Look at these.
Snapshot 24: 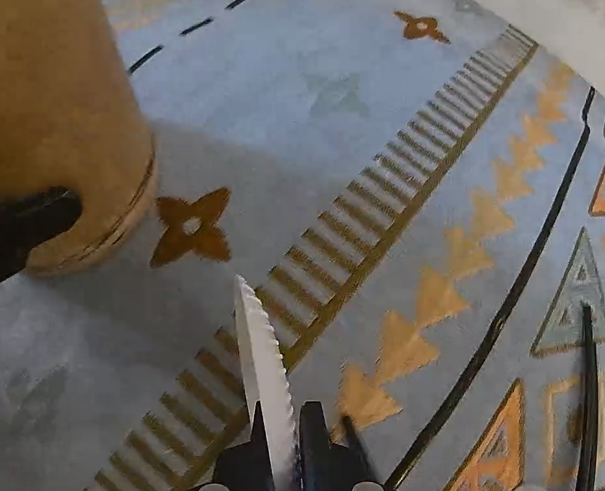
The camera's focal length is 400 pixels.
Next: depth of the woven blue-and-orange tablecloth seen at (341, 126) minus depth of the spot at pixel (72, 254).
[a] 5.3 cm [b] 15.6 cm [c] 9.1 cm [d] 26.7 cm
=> a
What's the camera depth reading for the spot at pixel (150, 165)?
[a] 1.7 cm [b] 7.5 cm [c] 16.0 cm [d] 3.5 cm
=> c
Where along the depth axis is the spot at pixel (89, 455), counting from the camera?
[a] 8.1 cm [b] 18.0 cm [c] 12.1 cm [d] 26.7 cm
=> c
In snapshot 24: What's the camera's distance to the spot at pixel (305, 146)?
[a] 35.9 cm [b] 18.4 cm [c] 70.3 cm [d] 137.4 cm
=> b
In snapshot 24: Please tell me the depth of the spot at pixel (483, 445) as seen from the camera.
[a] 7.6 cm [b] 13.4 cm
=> b
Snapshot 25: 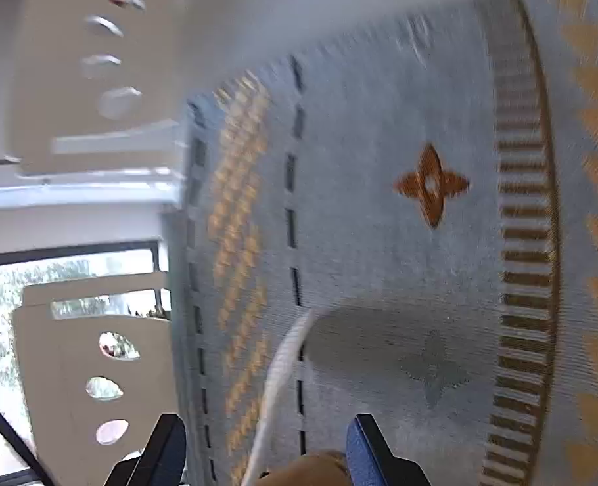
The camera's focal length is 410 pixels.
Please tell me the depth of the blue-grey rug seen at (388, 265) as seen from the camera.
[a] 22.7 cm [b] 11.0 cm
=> a
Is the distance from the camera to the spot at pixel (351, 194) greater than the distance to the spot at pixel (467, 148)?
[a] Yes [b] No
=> a
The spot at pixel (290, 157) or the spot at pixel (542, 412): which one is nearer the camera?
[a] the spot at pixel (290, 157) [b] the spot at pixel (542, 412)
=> b
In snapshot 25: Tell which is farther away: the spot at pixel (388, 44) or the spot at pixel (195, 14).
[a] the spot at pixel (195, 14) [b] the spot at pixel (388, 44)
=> a
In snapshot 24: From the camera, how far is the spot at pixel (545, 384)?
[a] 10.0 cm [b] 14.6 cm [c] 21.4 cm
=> b
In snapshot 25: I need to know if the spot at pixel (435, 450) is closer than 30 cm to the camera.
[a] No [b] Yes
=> b
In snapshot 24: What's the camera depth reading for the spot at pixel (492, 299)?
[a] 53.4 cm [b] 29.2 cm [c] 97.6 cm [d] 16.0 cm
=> d
